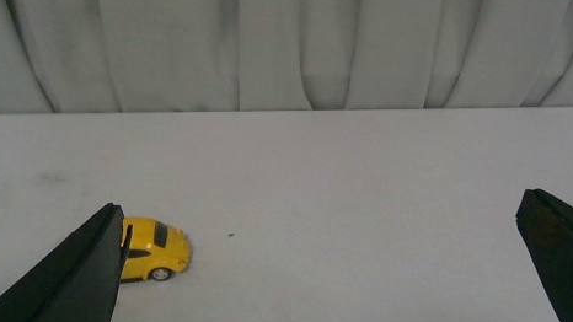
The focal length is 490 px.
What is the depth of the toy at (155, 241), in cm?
37.4
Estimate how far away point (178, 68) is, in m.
0.515
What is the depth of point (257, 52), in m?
0.497
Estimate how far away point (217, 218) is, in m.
0.452
